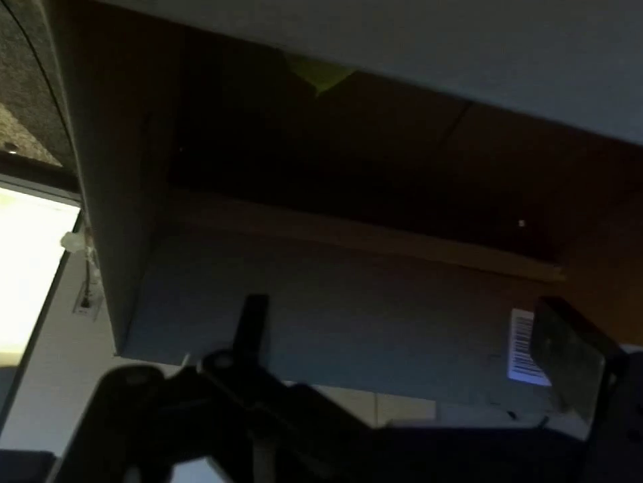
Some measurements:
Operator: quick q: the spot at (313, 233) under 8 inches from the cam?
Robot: no
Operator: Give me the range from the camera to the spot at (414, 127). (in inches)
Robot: approx. 20.1 inches
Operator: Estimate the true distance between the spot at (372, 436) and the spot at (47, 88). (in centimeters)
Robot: approx. 156.2 centimeters
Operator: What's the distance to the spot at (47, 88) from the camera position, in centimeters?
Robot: approx. 136.2 centimeters
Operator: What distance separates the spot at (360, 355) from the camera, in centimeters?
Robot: approx. 46.7 centimeters
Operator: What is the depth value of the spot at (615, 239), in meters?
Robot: approx. 0.484 meters
